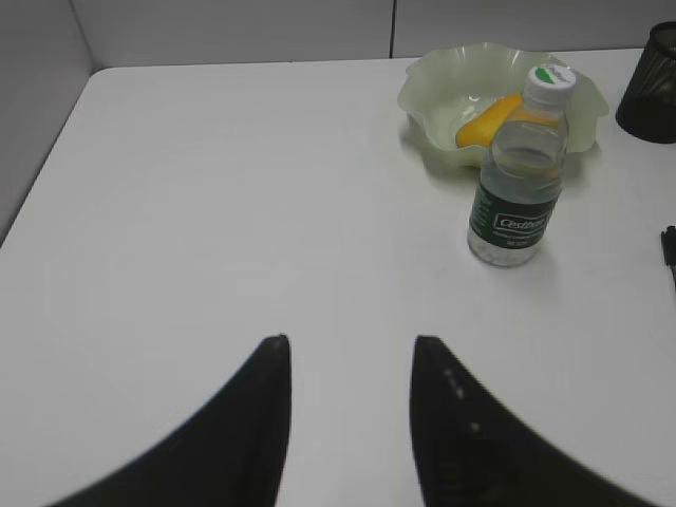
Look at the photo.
Please tell me whether the point at (472, 180) or the point at (342, 417) is farther from the camera. Answer in a sentence.
It's the point at (472, 180).
What's the depth of the point at (602, 315) in this frame? Roughly is fine. Tell me briefly.
418 millimeters.
Give the depth of the point at (636, 153) relative to the camera. Roughly is fine. Tell me briefly.
563 millimeters.
So is the point at (644, 438) further from the camera than 210 millimeters, would you say? Answer yes or no.
yes
What is the Euclidean distance between the point at (644, 438) and the point at (363, 482)? Roughly is fine. Tell me briefly.
Somewhere around 191 millimeters.
Verify: the point at (363, 482) has smaller depth from the camera than the point at (70, 204). Answer yes or no.
yes
